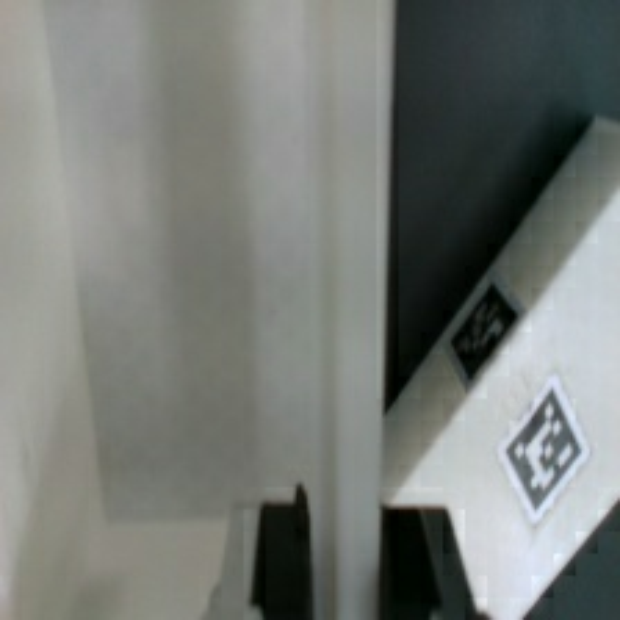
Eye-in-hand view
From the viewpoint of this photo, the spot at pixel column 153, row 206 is 13.4 centimeters away.
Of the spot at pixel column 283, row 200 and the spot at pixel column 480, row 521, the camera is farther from the spot at pixel column 480, row 521.
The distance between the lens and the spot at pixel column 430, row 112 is 16.0 centimeters.
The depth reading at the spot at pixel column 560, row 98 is 16.1 centimeters.
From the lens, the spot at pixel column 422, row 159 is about 16.3 centimeters away.
